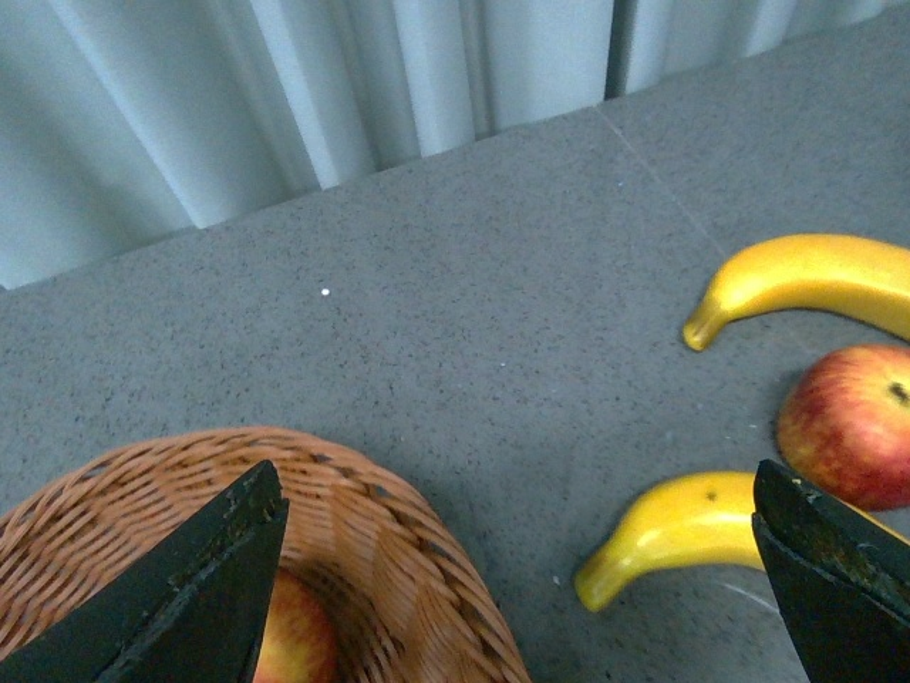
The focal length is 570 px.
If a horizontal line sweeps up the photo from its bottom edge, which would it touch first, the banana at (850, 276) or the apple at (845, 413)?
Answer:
the apple
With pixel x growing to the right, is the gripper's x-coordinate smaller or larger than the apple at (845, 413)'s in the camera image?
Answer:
smaller
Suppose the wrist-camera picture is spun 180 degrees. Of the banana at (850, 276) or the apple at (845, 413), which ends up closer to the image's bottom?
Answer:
the banana
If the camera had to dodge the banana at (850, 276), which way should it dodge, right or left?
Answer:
left
